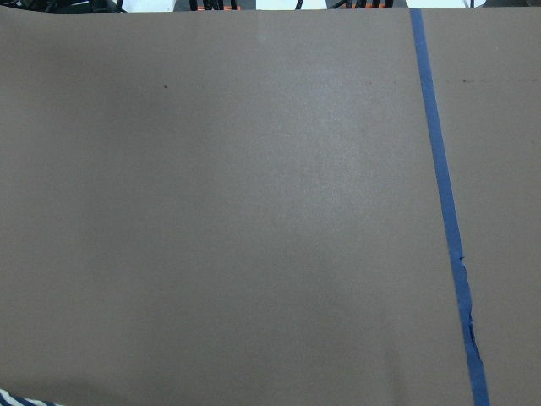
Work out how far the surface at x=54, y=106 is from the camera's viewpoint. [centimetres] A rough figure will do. 31 centimetres
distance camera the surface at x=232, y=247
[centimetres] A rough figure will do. 28 centimetres
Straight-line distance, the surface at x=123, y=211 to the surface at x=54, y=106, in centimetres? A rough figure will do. 11 centimetres
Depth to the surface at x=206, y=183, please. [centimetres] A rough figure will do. 29 centimetres
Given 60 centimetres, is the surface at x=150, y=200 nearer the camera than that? yes
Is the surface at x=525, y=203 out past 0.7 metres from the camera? no
